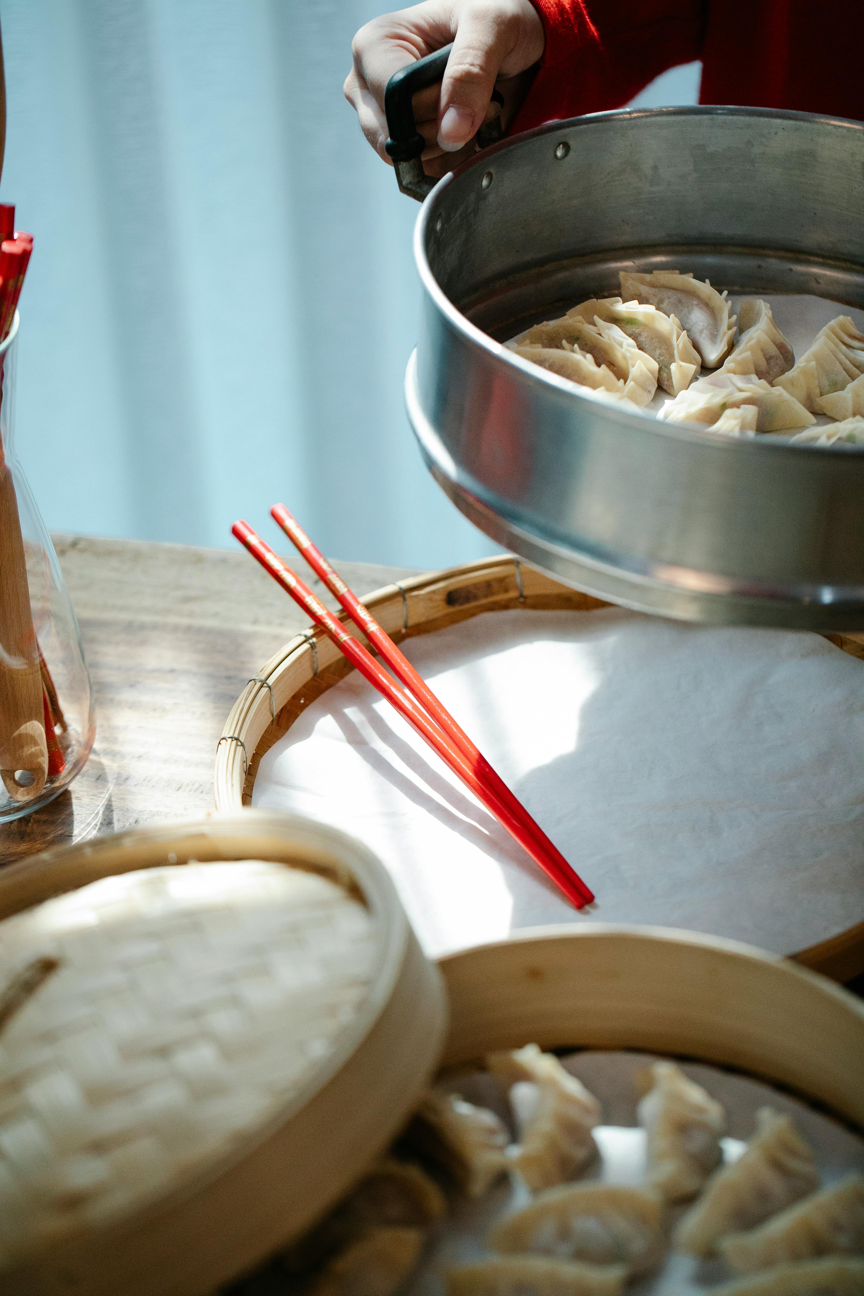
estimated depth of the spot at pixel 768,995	17 inches
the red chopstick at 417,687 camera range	25 inches
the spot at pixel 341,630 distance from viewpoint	25 inches
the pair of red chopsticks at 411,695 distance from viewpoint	25 inches
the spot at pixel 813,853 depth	23 inches
